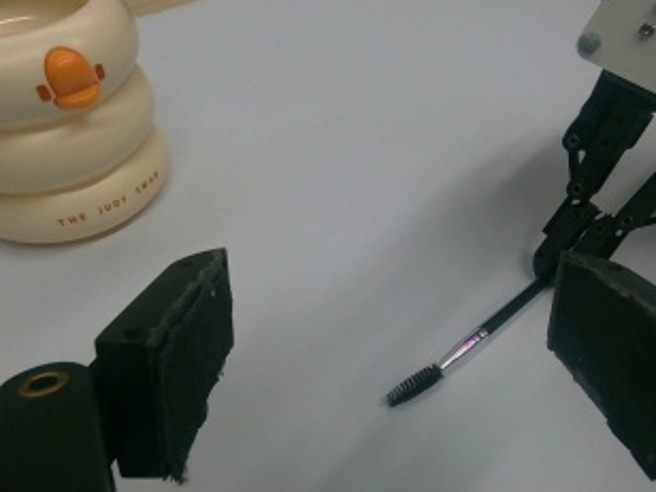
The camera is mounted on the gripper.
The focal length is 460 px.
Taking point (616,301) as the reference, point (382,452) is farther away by 0.103 m.
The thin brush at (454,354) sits 0.210 m from the camera.
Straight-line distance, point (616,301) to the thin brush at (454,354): 0.139 m.
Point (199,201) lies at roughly 0.266 m from the camera.
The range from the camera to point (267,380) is 0.198 m.
